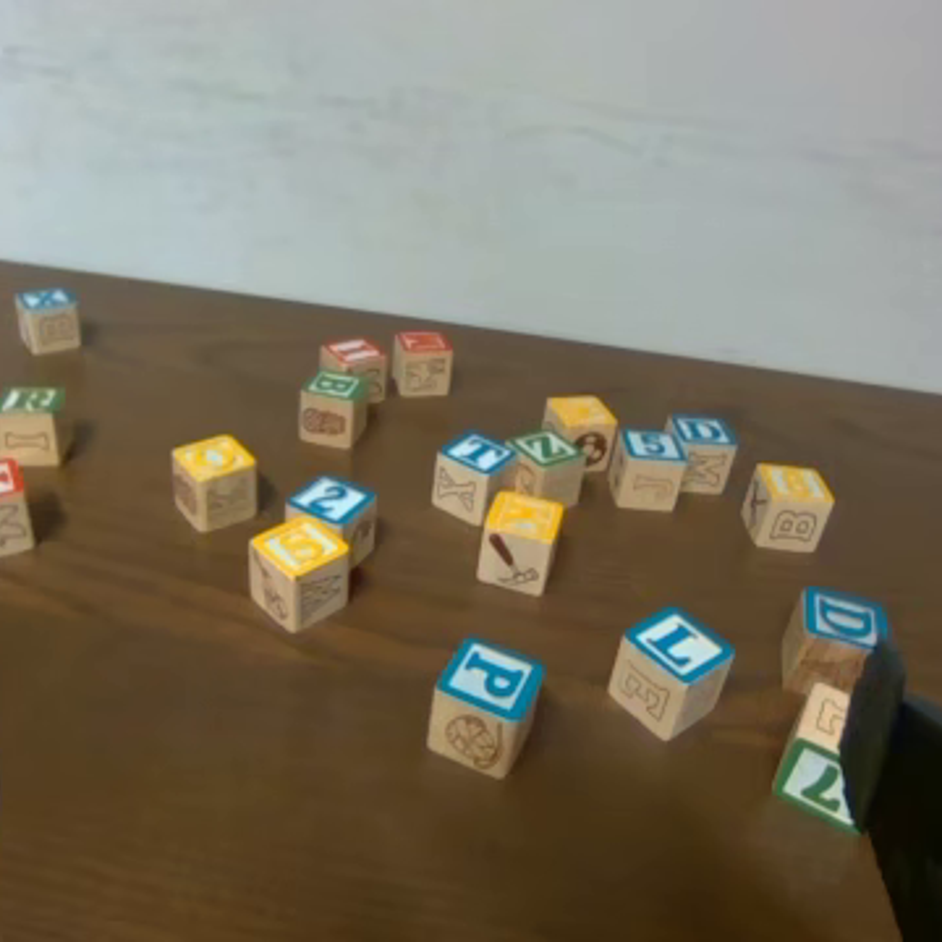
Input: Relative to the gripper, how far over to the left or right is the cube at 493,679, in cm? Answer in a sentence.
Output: I'd say 2.6 cm right.
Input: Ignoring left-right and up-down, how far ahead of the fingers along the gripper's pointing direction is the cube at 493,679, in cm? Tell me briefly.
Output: 16.2 cm in the pointing direction.
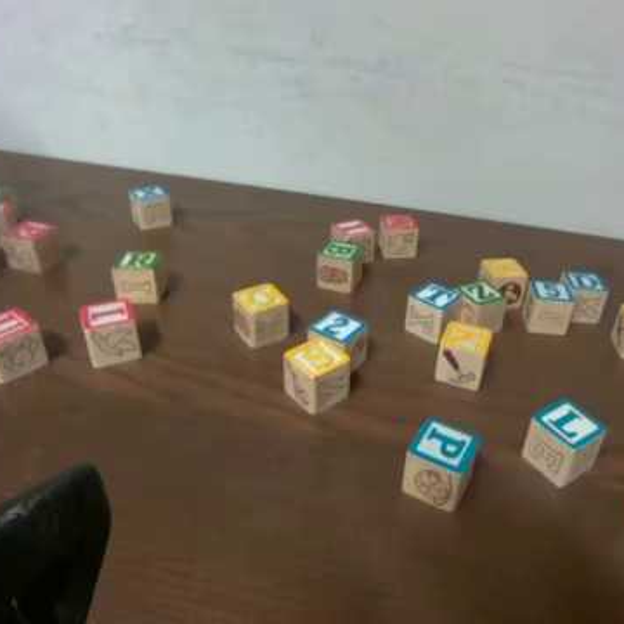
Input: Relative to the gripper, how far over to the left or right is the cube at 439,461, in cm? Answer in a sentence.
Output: I'd say 2.5 cm right.
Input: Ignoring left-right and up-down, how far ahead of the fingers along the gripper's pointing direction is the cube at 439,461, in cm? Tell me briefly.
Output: 15.1 cm in the pointing direction.
